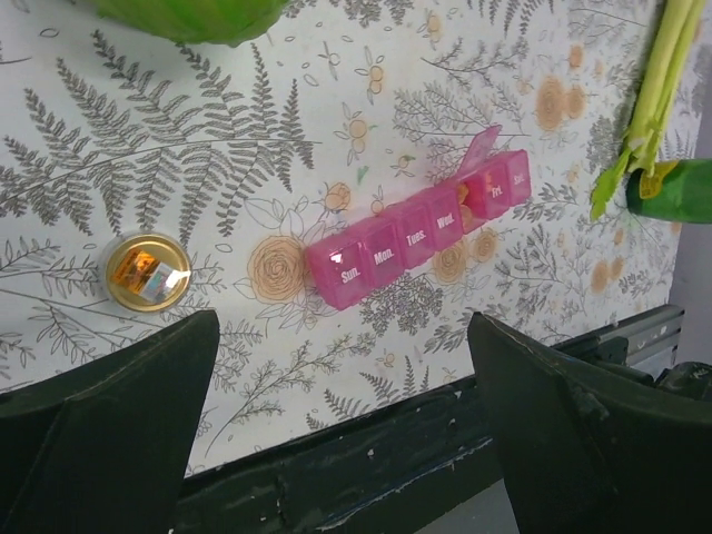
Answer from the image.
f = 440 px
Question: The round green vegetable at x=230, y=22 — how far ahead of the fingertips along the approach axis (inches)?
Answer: 3.1

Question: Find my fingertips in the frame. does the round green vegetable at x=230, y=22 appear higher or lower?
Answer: higher

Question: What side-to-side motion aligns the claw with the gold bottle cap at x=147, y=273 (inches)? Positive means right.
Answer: -3.6

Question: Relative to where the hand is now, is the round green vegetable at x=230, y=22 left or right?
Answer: left

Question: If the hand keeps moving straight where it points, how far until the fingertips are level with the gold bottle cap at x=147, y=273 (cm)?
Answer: 4.4

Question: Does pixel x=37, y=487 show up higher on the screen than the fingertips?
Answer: no

